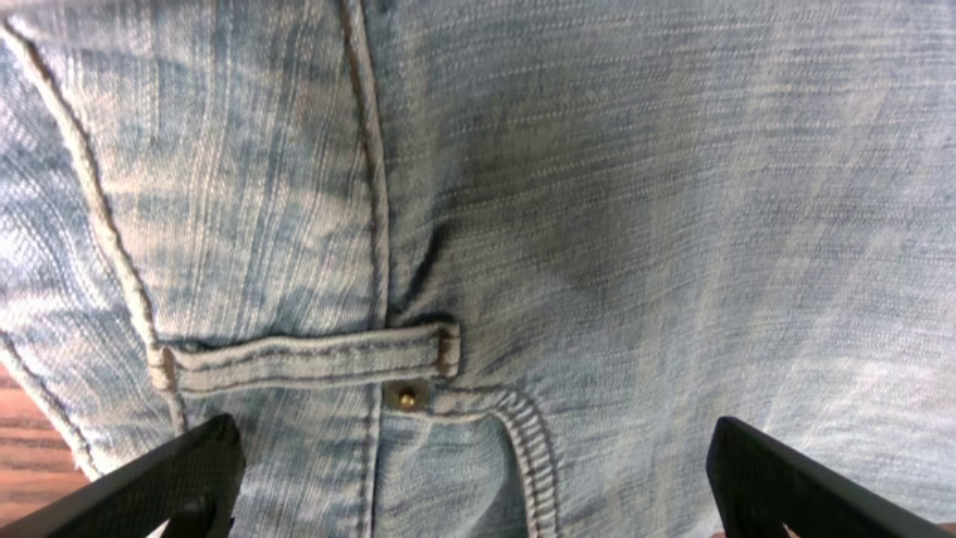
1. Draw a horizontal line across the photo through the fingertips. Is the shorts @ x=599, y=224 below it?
No.
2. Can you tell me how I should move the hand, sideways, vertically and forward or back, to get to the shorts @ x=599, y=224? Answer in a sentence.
Travel 1.1 inches to the right, 1.3 inches up and 1.2 inches forward.
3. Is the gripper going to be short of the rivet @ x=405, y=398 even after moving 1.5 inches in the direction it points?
no
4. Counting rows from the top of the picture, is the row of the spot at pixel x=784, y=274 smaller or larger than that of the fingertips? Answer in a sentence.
The row number is smaller for the spot at pixel x=784, y=274.
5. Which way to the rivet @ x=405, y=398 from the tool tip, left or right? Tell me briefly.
From what I can see, left.
